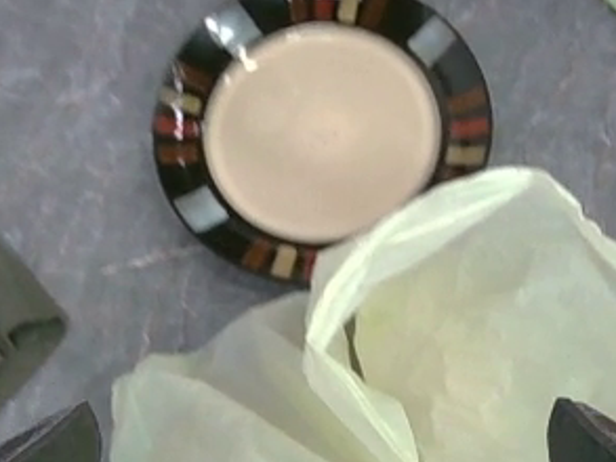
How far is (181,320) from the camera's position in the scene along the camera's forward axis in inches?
21.34

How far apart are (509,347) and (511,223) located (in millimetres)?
49

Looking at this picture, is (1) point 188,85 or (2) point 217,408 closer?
(2) point 217,408

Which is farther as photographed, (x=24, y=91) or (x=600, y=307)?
(x=24, y=91)

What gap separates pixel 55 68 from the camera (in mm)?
614

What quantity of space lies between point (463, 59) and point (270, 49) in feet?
0.439

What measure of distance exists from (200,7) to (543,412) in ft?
1.401

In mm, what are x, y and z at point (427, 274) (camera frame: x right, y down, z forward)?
(49, 18, 339)

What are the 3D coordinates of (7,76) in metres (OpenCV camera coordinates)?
(-0.218, -0.110, 0.615)

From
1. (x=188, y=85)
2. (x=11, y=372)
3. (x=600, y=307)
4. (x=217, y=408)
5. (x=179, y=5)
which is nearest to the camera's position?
(x=600, y=307)

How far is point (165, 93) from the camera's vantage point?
57.1 centimetres

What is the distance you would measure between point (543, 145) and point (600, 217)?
63 mm

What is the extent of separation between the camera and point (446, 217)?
12.46 inches

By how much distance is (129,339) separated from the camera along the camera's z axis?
0.540 metres

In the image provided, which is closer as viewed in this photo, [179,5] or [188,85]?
[188,85]

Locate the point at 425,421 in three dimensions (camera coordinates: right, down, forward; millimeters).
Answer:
(48, 78, 332)

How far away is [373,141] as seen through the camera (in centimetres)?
56.5

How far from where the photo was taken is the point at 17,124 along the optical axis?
60.1 centimetres

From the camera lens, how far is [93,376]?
1.749 ft

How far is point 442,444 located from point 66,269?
32.7 cm

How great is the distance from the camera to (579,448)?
0.129m

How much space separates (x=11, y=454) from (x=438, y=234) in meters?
0.232

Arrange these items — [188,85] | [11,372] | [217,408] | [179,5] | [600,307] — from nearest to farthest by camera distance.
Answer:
[600,307] → [217,408] → [11,372] → [188,85] → [179,5]
